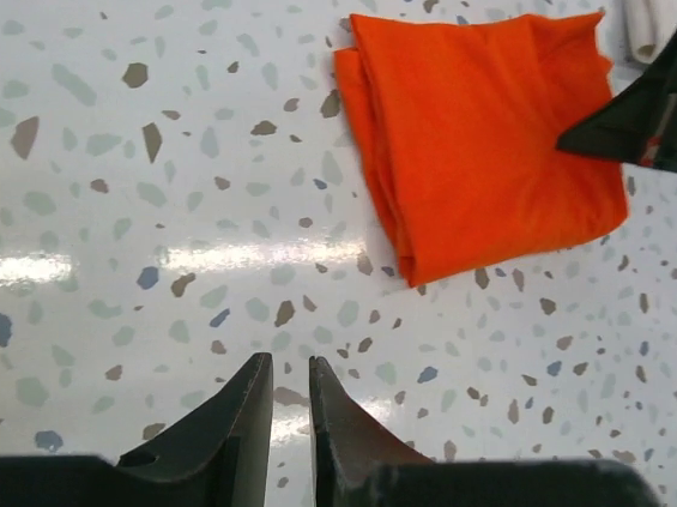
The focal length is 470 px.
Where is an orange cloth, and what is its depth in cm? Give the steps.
Pixel: (458, 109)
Endpoints: (464, 26), (510, 257)
Size in the image = sqrt((510 - 464)**2 + (257 - 26)**2) = 236 px
True size ~ 19.2 cm
Distance from the camera = focal length * true size / size in the image = 470 * 19.2 / 236 = 38.2 cm
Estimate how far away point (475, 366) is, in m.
0.389
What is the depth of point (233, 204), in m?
0.326
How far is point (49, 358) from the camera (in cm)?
28.1
